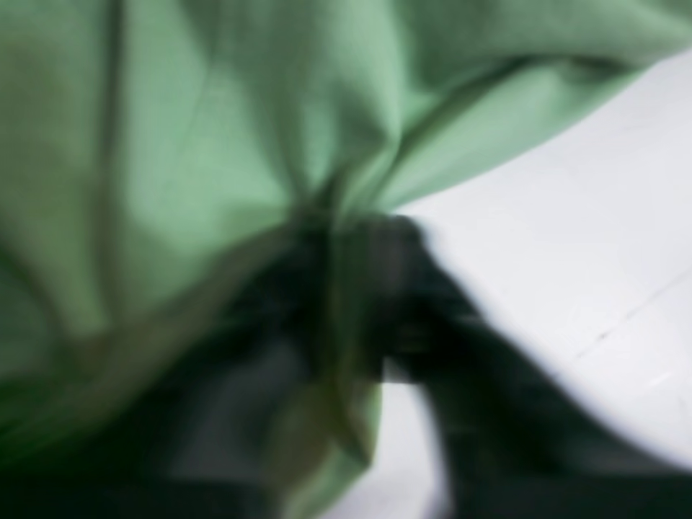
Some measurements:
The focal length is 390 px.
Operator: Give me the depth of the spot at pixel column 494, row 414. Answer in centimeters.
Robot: Depth: 5.9 cm.
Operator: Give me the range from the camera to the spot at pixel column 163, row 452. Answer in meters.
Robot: 0.052 m from the camera.
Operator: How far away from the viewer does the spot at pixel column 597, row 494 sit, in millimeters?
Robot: Maybe 39 mm.
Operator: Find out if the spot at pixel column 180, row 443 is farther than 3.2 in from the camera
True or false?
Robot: False
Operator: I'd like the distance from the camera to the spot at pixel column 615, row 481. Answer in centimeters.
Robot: I'd estimate 4.0 cm.
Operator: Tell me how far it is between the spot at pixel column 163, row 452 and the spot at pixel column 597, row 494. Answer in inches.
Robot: I'd say 2.1 in.
